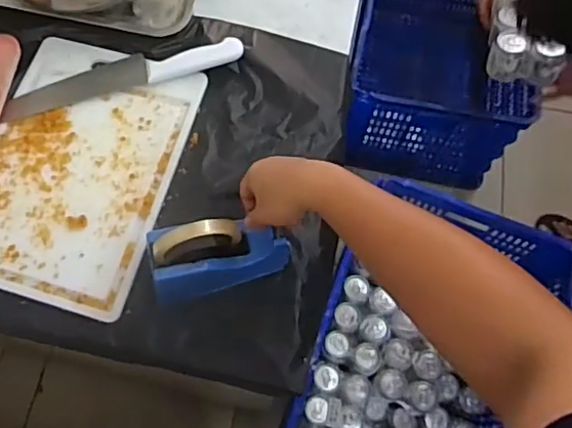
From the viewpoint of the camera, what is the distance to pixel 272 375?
26.28 inches

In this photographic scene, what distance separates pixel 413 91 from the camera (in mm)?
1909

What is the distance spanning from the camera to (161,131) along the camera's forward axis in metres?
0.749

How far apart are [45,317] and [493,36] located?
3.244 ft

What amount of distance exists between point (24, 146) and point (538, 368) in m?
0.627

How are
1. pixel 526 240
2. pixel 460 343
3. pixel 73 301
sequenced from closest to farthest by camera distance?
pixel 460 343, pixel 73 301, pixel 526 240

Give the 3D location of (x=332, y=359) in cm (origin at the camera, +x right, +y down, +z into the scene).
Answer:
(9.4, 30.8, 131.6)

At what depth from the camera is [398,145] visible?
1616mm

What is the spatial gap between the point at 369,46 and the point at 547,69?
2.583 feet

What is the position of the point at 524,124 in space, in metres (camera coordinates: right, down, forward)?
(0.535, -0.208, 1.367)

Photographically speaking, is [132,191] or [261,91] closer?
[132,191]

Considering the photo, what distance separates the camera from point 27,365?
4.742 ft

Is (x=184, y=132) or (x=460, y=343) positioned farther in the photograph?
(x=184, y=132)

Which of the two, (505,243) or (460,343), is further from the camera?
(505,243)

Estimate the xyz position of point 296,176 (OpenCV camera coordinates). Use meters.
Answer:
(0.008, -0.035, 0.534)

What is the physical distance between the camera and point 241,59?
784 mm

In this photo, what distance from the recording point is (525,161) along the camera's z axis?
1605mm

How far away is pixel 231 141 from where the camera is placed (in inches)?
30.28

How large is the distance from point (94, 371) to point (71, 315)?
85.1cm

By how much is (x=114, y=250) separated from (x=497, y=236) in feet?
2.850

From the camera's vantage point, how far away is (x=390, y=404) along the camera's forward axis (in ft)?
4.479

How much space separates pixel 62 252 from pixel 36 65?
0.280m

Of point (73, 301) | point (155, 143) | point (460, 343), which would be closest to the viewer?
point (460, 343)
